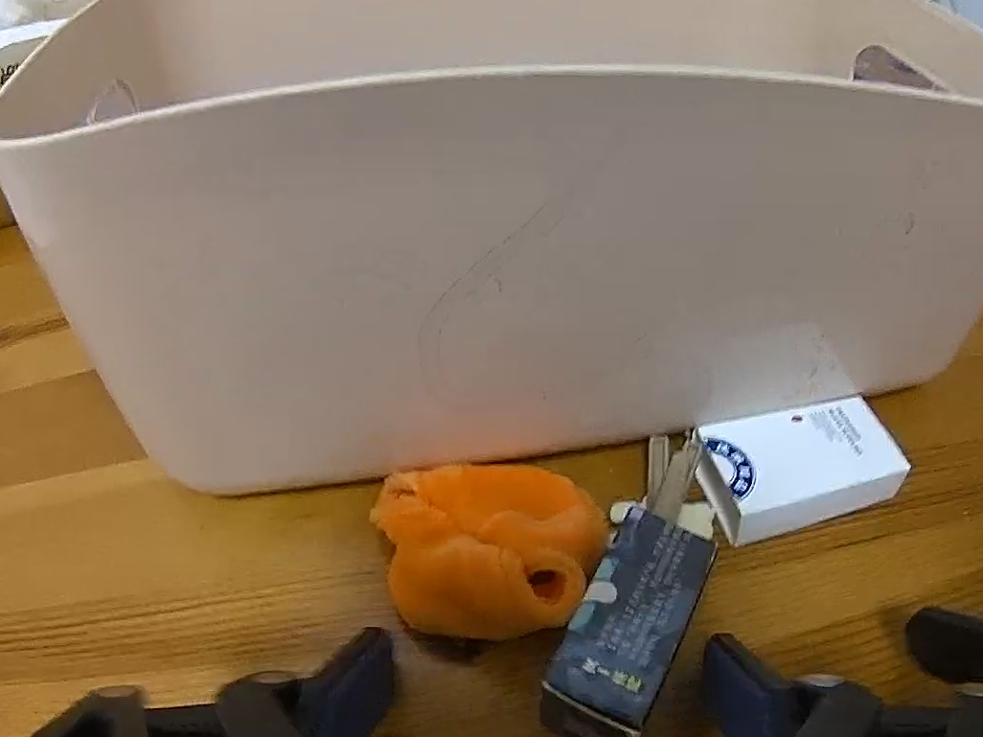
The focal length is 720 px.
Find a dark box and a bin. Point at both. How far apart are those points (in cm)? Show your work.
Dark box: at (631, 634), depth ≈ 14.7 cm
Bin: at (531, 251), depth ≈ 13.3 cm
Offset in the image plane ≈ 7.9 cm
Depth offset = 14.7 - 13.3 = 1.4 cm
Straight-line distance = √(offset in the image plane² + depth offset²) = √(7.9² + 1.4²) = 8.0 cm
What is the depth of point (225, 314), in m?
0.128
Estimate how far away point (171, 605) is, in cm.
16.8
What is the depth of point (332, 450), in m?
0.173
